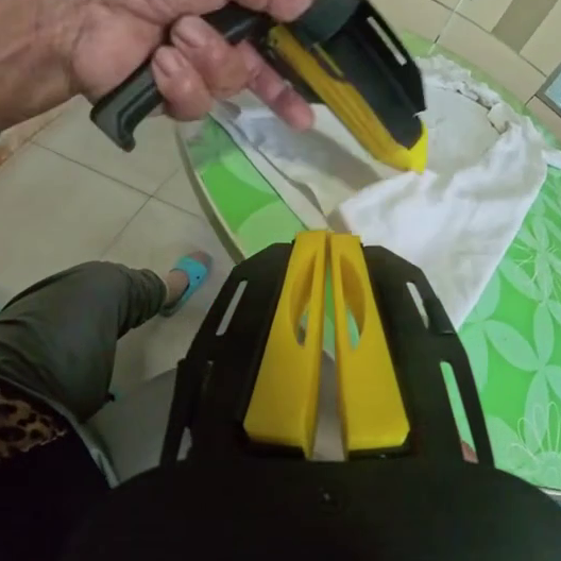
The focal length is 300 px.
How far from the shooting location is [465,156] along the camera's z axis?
0.312 metres

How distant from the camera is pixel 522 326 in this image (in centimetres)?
20.9

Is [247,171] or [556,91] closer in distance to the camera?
[247,171]

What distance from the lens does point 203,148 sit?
22.8cm

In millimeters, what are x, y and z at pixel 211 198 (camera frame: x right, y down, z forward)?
(-50, -57, 206)

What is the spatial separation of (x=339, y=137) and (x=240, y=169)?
0.355ft

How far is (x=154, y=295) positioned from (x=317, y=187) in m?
0.727

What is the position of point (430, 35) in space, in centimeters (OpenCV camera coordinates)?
(58.6, -104.1, 88.5)

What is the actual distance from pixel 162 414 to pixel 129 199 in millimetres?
1190

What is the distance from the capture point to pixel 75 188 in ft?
4.086

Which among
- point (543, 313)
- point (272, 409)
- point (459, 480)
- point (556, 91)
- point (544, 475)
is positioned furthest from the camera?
point (556, 91)

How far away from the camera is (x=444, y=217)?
0.229m

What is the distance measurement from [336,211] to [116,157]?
158.2cm

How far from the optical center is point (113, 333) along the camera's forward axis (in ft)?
1.707

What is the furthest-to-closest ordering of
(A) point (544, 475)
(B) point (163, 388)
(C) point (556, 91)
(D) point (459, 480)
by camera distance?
(C) point (556, 91), (B) point (163, 388), (A) point (544, 475), (D) point (459, 480)

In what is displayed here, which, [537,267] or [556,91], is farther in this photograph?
[556,91]

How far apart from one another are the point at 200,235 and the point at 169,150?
580 millimetres

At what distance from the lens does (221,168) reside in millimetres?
220

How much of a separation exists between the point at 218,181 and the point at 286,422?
7.47 inches

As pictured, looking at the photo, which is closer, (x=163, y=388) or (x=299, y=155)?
(x=299, y=155)

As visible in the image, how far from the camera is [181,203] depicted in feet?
4.319

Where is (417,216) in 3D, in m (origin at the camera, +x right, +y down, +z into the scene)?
(0.104, -0.050, 0.210)

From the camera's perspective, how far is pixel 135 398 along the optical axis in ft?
1.293
